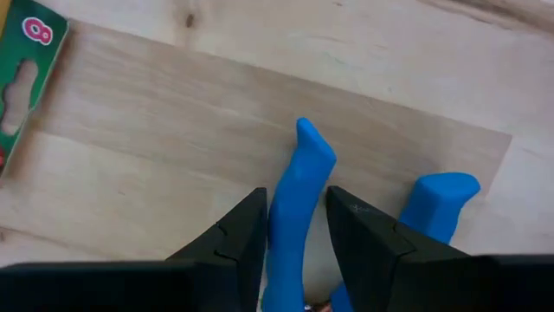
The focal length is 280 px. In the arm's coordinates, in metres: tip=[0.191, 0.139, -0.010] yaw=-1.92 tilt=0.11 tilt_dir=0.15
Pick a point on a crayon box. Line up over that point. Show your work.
Crayon box: at (25, 82)
Going straight down, the gripper lands at: (302, 203)
Gap right in the picture ≈ -0.102 m
Gap up in the picture ≈ 0.046 m
Picture right, in the arm's axes = (cos(yaw), sin(yaw)) = (cos(-1.92), sin(-1.92)) = (-0.342, -0.940)
Picture up, in the arm's axes = (-sin(yaw), cos(yaw)) = (0.940, -0.342)
Move = gap right × picture right + gap up × picture up = -0.102 × (-0.342, -0.940) + 0.046 × (0.940, -0.342) = (0.078, 0.080) m
Goal = tip + move = (0.191, 0.139) + (0.078, 0.080) = (0.269, 0.219) m
Distance to move = √(0.078² + 0.080²) = 0.112 m
Lined up before the move (within 0.02 m)? 0.112 ≥ 0.02, so no
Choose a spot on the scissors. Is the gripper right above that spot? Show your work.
Scissors: at (298, 204)
Going straight down, the gripper lands at: (302, 203)
Gap right in the picture ≈ -0.001 m
Gap up in the picture ≈ 0.004 m
Picture right, in the arm's axes = (cos(yaw), sin(yaw)) = (cos(-1.92), sin(-1.92)) = (-0.342, -0.940)
Picture up, in the arm's axes = (-sin(yaw), cos(yaw)) = (0.940, -0.342)
Move = gap right × picture right + gap up × picture up = -0.001 × (-0.342, -0.940) + 0.004 × (0.940, -0.342) = (0.004, 0.000) m
Goal = tip + move = (0.191, 0.139) + (0.004, 0.000) = (0.195, 0.139) m
Distance to move = √(0.004² + 0.000²) = 0.004 m
Lined up (within 0.02 m)? 0.004 < 0.02, so yes
